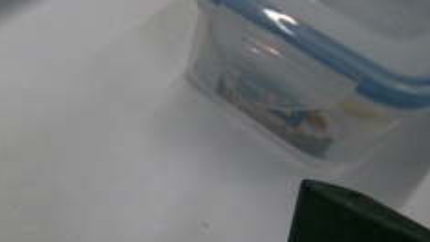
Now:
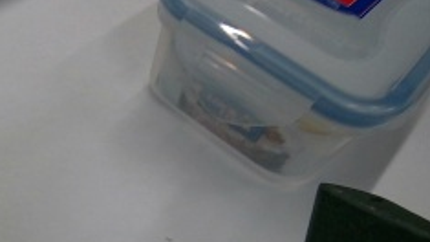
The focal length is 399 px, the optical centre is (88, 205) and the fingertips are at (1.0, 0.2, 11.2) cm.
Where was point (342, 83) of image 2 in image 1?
[391, 63]
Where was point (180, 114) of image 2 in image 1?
[218, 100]
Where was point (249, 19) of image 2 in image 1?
[292, 0]
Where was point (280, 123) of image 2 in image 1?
[323, 107]
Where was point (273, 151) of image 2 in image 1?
[315, 136]
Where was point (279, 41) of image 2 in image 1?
[323, 22]
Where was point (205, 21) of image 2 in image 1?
[244, 4]
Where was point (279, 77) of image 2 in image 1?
[321, 60]
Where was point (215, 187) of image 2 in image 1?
[253, 173]
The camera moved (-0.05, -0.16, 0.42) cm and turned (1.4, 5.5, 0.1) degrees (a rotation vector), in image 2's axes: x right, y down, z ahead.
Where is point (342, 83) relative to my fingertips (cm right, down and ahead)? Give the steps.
Match in image 1: (391, 63)
Lens distortion: small
Corrected for the turn = (391, 63) rotated by (-1.4, -5.5, -0.1) degrees = (332, 82)
Disparity in x = 332 - 342 = -10 px
Pixels from centre = 332 - 88 = 244 px
Depth = (focal length * move right - pixels from centre * move ahead) / disparity = (399 * (-0.05) - 244 * 0.42) / (-10) = (-19.95 - 102.48) / (-10) = -122.43 / (-10) = 12.2 cm
Right of the camera ≈ 7.9 cm
Down from the camera ≈ -3.8 cm
Offset = (right, down, depth) - fingertips = (7.9, -3.8, 12.2) - (1.0, 0.2, 11.2) = (6.9, -4.0, 1.0) cm
Between the fingers? no
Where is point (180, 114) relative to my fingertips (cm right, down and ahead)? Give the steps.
Match in image 1: (218, 100)
Lens distortion: small
Corrected for the turn = (218, 100) rotated by (-1.4, -5.5, -0.1) degrees = (176, 113)
Disparity in x = 176 - 180 = -4 px, too small to triangulate
Estimated depth ≈ 17.5 cm
Right of the camera = (x - centre x) * depth / focal length = (180 - 88) * 17.5 / 399 = 4.0 cm
Down from the camera = (y - centre y) * depth / focal length = (114 - 205) * 17.5 / 399 = -4.0 cm
Offset = (right, down, depth) - fingertips = (4.0, -4.0, 17.5) - (1.0, 0.2, 11.2) = (3.0, -4.2, 6.3) cm
Between the fingers? no
